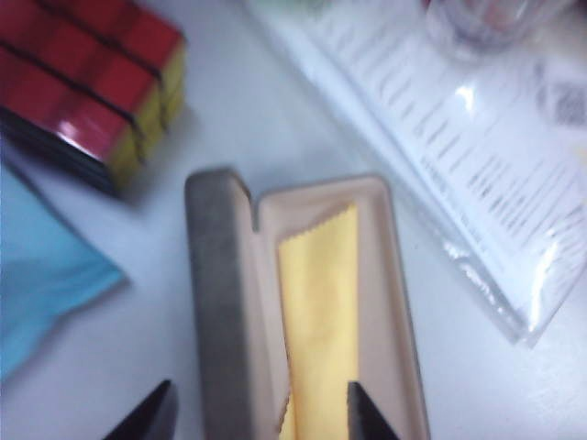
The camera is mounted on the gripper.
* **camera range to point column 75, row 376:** 7.1 inches.
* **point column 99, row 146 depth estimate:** 5.4 inches.
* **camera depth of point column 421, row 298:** 9.1 inches.
